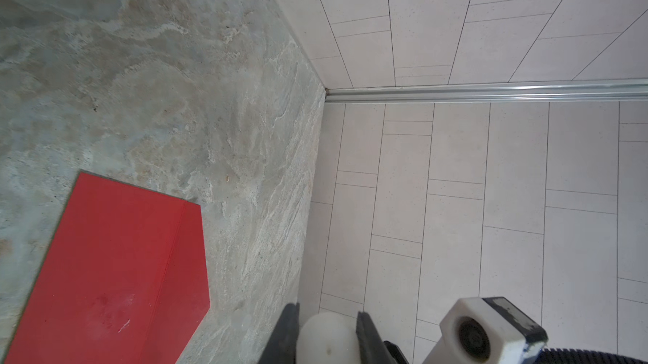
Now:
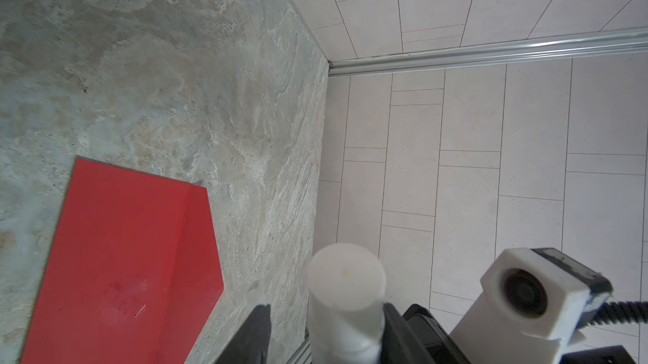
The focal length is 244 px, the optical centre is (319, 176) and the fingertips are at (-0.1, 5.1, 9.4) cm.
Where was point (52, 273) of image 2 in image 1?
[43, 283]
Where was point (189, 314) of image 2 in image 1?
[172, 332]
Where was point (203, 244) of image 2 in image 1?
[192, 260]
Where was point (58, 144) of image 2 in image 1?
[64, 158]
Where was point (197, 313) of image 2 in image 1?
[181, 332]
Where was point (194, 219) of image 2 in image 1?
[185, 235]
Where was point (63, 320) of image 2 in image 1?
[47, 332]
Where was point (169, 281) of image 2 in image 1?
[155, 297]
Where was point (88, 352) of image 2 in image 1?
out of view
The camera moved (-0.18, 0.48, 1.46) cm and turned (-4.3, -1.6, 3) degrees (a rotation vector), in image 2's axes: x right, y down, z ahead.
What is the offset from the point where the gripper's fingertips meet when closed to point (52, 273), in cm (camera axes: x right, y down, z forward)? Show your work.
Same point in image 1: (43, 283)
Lens distortion: small, but non-square pixels can throw off triangulation
Depth by eye ≈ 18.3 cm
Right of the camera ≈ -20.1 cm
Down from the camera ≈ 6.7 cm
Offset = (right, down, depth) − fingertips = (-20.1, 6.7, 18.3) − (-0.1, 5.1, 9.4) = (-20.0, 1.6, 8.9) cm
Between the fingers? no
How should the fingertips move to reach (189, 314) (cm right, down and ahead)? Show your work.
Same point in image 1: (172, 332)
Lens distortion: small
With the camera's turn undone = (172, 332) rotated by (4.3, 1.6, -3) degrees = (195, 312)
Disparity in x = 195 − 189 = 6 px, too small to triangulate
Depth by eye ≈ 28.2 cm
Right of the camera ≈ -15.0 cm
Down from the camera ≈ 14.8 cm
Offset = (right, down, depth) − fingertips = (-15.0, 14.8, 28.2) − (-0.1, 5.1, 9.4) = (-14.9, 9.7, 18.8) cm
Between the fingers? no
